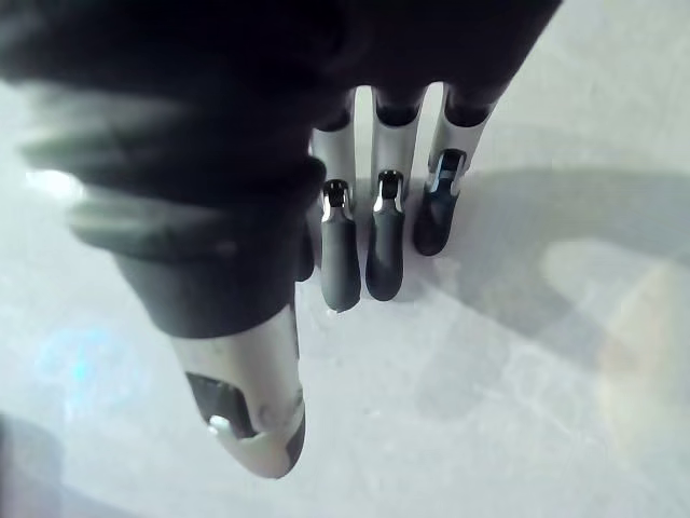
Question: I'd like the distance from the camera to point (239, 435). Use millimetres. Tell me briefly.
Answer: Relative to the camera, point (239, 435) sits at a depth of 71 mm.

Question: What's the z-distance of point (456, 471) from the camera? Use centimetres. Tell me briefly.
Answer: The camera is separated from point (456, 471) by 13.3 cm.

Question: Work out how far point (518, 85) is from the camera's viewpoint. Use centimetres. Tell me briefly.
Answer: The distance from the camera to point (518, 85) is 13.6 cm.

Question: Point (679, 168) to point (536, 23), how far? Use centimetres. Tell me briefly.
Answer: The distance separating point (679, 168) and point (536, 23) is roughly 12.8 cm.

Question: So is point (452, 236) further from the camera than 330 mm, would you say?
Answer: no

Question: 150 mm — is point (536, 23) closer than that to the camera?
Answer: yes

